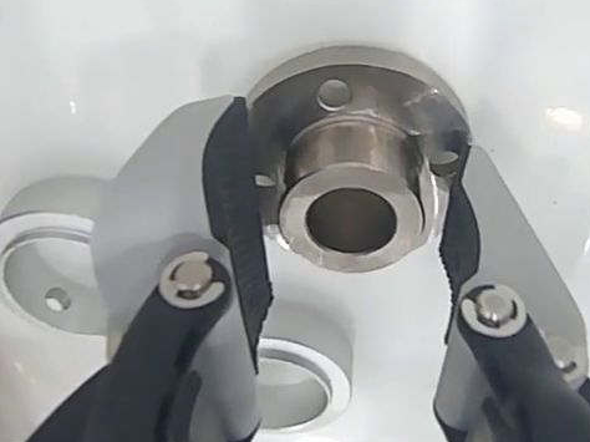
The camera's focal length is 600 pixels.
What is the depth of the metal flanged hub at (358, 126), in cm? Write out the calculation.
Real size ≈ 4.6 cm
Edges: (348, 48), (378, 268)
Apparent size = √((378 − 348)² + (268 − 48)²) = 222 px
Distance = focal length × real size ÷ apparent size = 600 × 4.6 ÷ 222 = 12.4 cm
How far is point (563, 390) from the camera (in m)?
0.078
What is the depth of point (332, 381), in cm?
17.4
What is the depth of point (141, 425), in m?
0.072
